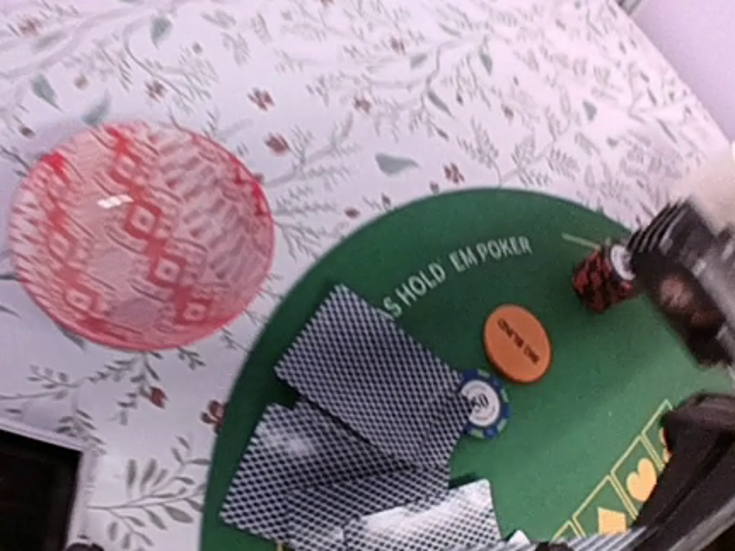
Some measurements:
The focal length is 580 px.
distance from camera to the spot at pixel (642, 311) ... 41.5 centimetres
depth of the spot at pixel (101, 53) ... 33.9 centimetres
Euclidean distance the spot at pixel (642, 311) to the spot at pixel (711, 504) ... 29.2 centimetres
